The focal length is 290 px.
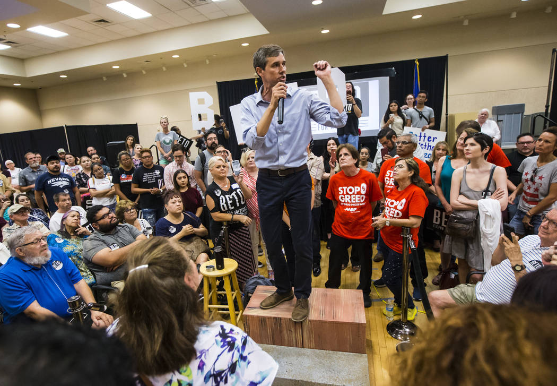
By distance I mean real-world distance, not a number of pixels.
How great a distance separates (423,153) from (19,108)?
13.6 meters

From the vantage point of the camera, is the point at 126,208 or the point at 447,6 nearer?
the point at 126,208

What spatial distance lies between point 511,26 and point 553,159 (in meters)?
6.13

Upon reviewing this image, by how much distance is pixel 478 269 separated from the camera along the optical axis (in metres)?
2.55

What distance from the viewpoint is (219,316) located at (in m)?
2.71

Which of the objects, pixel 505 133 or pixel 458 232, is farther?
pixel 505 133

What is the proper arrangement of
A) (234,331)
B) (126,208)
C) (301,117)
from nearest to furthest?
(234,331), (301,117), (126,208)

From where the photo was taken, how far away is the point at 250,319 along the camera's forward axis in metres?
2.12

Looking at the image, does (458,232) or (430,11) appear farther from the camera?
(430,11)

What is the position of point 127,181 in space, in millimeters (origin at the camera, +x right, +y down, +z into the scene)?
(-2338, -173, 4512)

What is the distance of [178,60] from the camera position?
8617mm

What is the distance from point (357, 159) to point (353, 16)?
15.7ft

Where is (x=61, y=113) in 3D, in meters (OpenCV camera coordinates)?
(-8.28, -3.02, 11.12)

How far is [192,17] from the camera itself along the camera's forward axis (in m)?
6.63

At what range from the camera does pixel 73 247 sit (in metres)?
2.64

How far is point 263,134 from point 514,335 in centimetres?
143

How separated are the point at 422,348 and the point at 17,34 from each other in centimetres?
963

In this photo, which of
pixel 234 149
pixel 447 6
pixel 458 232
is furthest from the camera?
pixel 234 149

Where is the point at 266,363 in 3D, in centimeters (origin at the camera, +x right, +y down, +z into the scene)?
(-4, 59, 101)

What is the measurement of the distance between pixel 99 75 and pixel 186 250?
965cm

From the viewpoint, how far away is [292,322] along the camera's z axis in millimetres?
2031

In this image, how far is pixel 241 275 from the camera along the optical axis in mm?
3035

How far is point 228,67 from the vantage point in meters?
8.95
